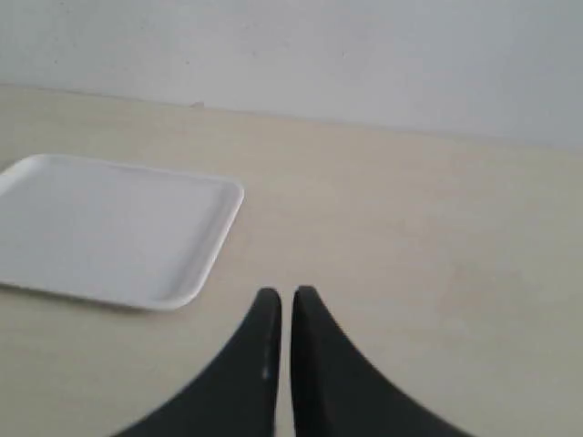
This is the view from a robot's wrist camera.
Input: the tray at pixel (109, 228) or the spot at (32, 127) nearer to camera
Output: the tray at pixel (109, 228)
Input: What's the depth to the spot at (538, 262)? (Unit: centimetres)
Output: approximately 44.7 centimetres
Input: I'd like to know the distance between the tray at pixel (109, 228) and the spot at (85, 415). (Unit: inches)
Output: approximately 7.6 inches
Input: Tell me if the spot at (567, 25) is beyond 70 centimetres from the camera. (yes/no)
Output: no
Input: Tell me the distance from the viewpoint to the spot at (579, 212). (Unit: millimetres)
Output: approximately 530 millimetres
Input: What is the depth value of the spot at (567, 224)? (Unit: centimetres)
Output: approximately 50.9 centimetres
